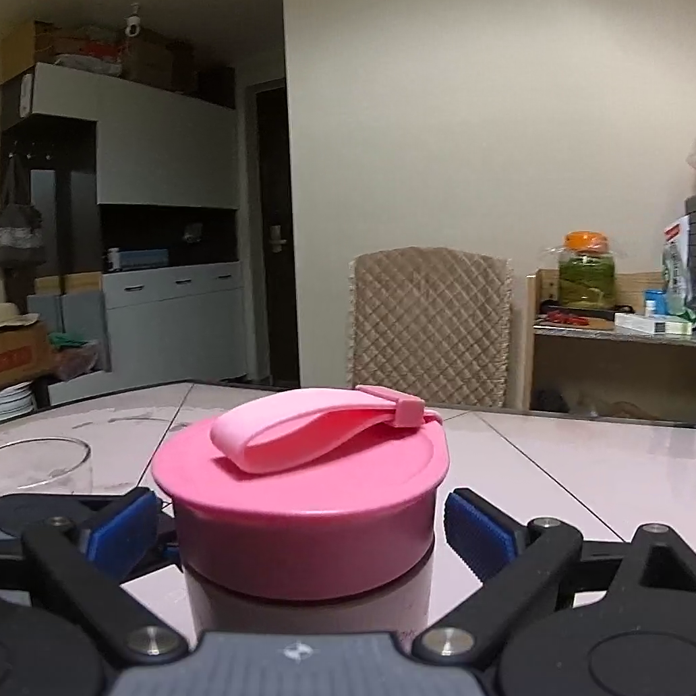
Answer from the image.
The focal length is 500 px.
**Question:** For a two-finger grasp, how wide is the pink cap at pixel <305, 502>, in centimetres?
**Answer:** 7.1 cm

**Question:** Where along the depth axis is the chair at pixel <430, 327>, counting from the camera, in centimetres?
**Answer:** 120.6 cm

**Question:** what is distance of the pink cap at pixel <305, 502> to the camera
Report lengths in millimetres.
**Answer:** 110 mm

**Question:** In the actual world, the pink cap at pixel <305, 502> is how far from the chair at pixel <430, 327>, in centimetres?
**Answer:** 115.1 cm

